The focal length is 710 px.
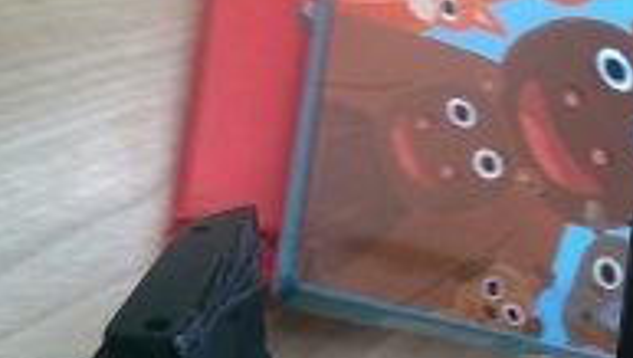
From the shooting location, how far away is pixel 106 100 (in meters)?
0.122

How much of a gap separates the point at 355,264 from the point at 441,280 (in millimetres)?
16

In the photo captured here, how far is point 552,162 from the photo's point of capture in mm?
130

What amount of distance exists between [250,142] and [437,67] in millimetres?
35

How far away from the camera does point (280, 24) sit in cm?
13.0

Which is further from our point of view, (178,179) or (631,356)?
(178,179)

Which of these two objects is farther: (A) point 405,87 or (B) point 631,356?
(A) point 405,87

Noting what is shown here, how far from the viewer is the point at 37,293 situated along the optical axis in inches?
4.20

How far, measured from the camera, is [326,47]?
128mm

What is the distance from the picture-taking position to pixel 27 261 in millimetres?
108

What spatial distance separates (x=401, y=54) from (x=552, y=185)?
36 millimetres

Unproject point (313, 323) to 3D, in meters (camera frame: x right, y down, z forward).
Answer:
(0.000, 0.025, 0.121)

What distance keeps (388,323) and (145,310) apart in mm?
56

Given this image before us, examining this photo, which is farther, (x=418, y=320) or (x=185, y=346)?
(x=418, y=320)

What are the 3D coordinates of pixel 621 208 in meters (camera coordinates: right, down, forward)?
(0.059, 0.006, 0.134)

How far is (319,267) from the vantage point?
11.3 centimetres

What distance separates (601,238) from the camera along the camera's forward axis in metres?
0.128

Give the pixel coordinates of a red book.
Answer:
(237,70)
